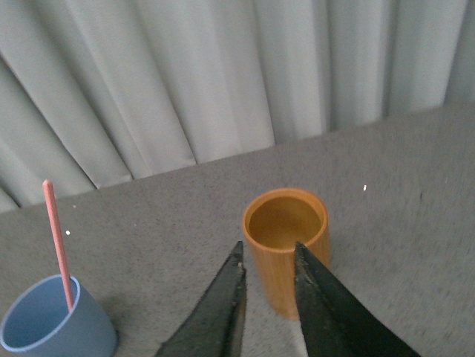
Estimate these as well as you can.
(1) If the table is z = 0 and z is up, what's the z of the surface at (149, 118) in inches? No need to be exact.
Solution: 5
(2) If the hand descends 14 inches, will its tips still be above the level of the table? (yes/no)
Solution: no
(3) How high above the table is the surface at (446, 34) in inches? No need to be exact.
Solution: 5
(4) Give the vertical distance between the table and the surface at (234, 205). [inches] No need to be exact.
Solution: 0
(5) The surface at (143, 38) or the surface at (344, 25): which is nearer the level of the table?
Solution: surface at (344, 25)
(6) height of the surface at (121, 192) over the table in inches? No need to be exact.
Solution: 0
